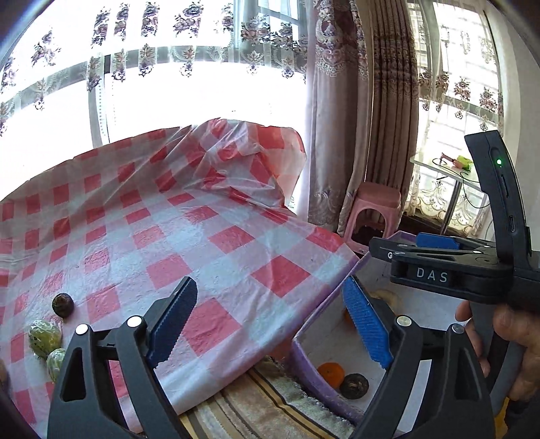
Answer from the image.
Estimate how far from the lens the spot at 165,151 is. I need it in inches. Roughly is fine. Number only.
21

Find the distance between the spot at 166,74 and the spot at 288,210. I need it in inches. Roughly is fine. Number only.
26

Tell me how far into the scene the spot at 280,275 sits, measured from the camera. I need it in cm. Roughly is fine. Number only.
26

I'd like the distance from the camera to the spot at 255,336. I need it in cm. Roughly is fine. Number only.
19

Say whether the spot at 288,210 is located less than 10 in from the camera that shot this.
no

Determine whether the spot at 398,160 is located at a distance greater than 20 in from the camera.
yes

